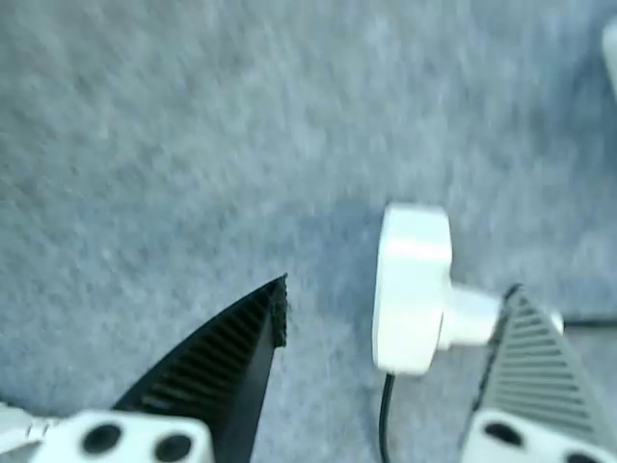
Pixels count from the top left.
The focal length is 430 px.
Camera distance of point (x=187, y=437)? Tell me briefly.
About 7.4 cm from the camera.
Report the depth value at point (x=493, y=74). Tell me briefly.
Looks like 12.6 cm.
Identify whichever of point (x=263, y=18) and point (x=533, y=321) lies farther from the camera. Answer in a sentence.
The more distant is point (x=263, y=18).
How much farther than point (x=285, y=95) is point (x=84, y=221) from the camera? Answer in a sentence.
Point (x=84, y=221) sits 2.3 cm further back.
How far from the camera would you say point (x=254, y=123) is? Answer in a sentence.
That's 13.7 cm.
